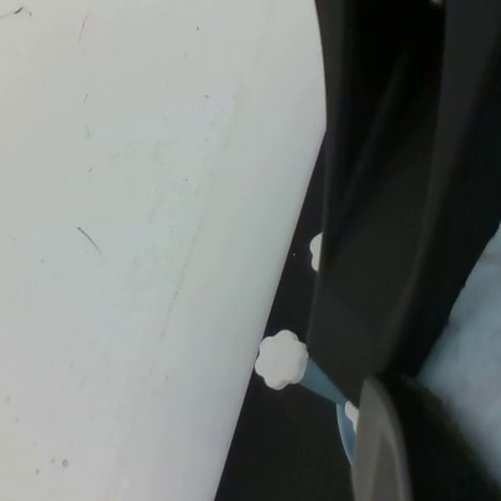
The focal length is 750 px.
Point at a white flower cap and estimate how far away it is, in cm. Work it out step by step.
Location: (281, 363)
Opposite edges: (262, 341), (299, 379)
Size in the image = √((299 - 262)² + (379 - 341)²) = 53 px
Actual size ≈ 2.9 cm
Depth = focal length · actual size / size in the image = 750 · 2.9 / 53 = 41.0 cm
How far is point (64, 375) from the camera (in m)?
0.487
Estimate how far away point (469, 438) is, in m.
0.093
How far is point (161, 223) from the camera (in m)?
0.540
